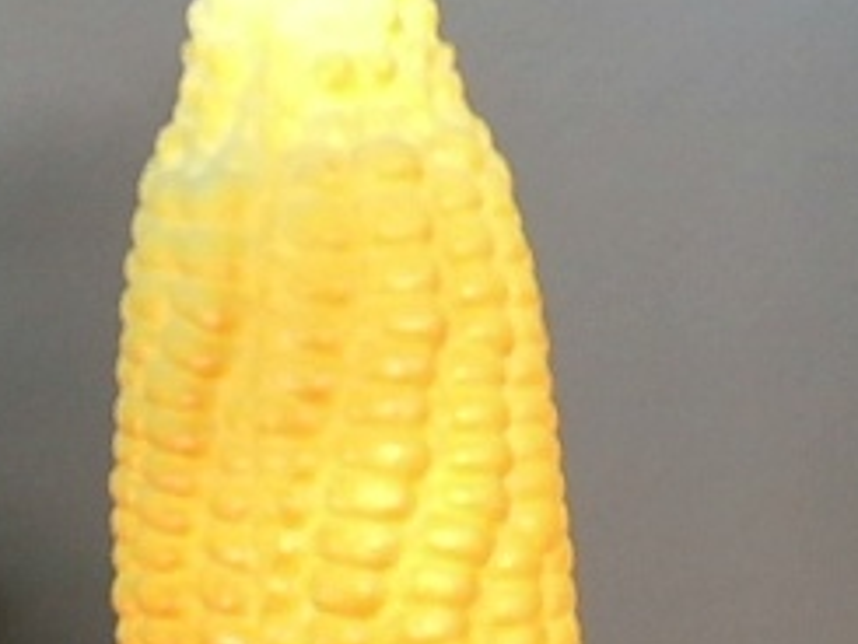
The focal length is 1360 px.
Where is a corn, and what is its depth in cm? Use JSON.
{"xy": [341, 544], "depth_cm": 11.7}
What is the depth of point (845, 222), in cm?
36.9
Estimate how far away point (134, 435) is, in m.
0.12
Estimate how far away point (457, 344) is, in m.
0.12
